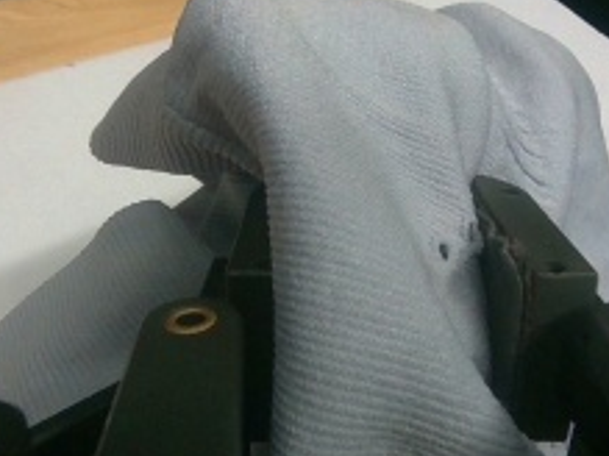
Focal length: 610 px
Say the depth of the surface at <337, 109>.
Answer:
8.7 centimeters.
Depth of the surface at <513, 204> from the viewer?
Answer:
9.6 centimeters.
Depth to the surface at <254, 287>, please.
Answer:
7.8 centimeters.
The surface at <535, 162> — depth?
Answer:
12.7 centimeters.
